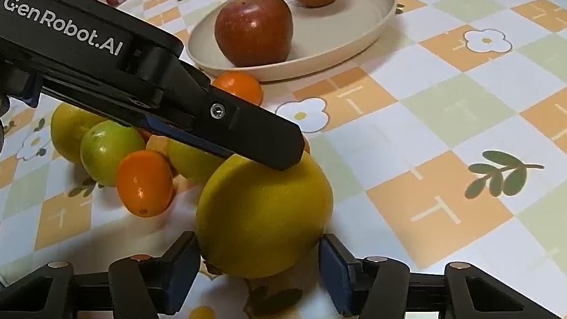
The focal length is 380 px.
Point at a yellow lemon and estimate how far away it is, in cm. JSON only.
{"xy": [258, 218], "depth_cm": 12.7}
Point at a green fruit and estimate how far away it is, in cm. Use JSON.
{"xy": [109, 142], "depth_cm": 23.5}
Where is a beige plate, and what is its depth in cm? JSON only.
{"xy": [332, 34], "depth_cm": 31.6}
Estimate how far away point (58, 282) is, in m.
0.076
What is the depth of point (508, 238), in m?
0.143
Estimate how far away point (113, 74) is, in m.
0.088
